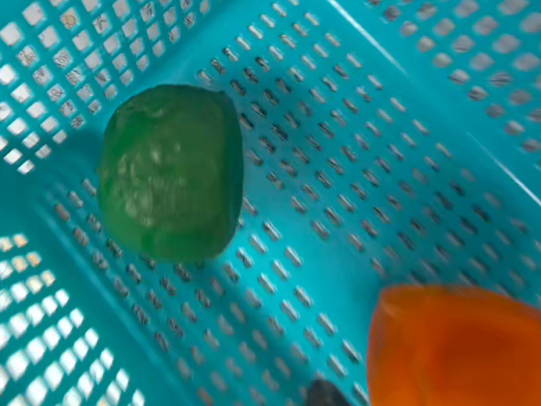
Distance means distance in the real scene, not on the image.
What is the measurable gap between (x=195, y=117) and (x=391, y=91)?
12.5cm

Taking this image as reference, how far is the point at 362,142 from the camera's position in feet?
0.832

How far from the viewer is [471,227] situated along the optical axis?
0.258 m

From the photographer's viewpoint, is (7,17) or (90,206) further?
(90,206)

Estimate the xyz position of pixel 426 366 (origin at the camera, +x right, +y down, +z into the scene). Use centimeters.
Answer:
(5.1, 5.2, 19.5)

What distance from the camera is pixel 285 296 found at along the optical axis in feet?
0.776

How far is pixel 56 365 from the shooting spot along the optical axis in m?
0.157

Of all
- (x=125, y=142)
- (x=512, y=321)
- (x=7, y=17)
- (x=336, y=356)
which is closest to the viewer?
(x=7, y=17)

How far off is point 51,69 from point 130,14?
40 millimetres

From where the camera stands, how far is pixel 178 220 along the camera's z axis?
0.168 metres

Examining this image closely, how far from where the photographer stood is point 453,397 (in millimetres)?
188

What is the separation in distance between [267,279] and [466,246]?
0.309 ft

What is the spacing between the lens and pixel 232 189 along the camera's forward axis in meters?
0.181

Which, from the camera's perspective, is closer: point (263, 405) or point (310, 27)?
point (263, 405)

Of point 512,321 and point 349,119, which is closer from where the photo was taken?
point 512,321

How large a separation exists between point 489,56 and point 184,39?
137mm

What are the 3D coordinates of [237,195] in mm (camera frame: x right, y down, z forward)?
(-14, -3, 187)

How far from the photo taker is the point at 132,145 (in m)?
0.164

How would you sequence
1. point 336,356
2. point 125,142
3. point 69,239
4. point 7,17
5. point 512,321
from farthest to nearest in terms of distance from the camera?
point 336,356 > point 69,239 > point 512,321 > point 125,142 > point 7,17

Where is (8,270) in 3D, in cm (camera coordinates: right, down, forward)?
(-9.9, 2.5, 16.4)

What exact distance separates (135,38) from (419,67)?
0.143 metres

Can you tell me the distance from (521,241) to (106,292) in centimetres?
19.6

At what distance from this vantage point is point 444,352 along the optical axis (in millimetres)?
195
